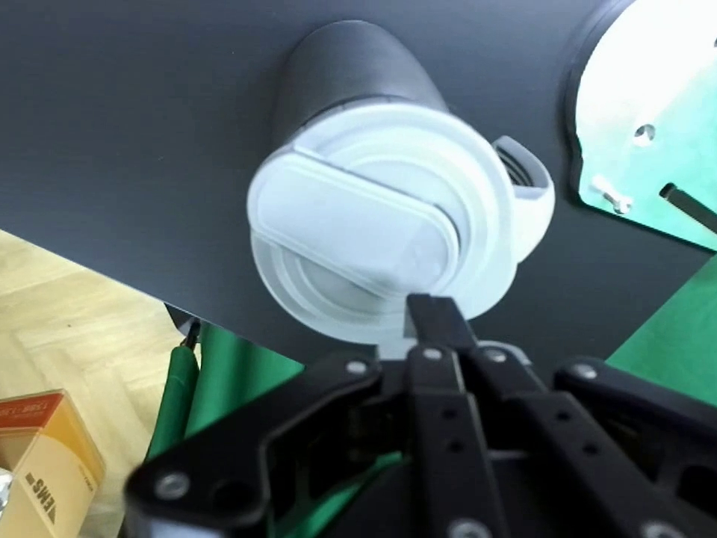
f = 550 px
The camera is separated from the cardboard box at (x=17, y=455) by 1243 mm.
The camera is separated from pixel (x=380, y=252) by 181 mm.
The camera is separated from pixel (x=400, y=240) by 179 mm.
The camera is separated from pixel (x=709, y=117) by 397 mm.
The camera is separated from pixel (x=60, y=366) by 1398 mm.
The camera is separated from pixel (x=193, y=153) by 402 mm.
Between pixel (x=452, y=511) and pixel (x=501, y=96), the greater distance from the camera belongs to pixel (x=501, y=96).
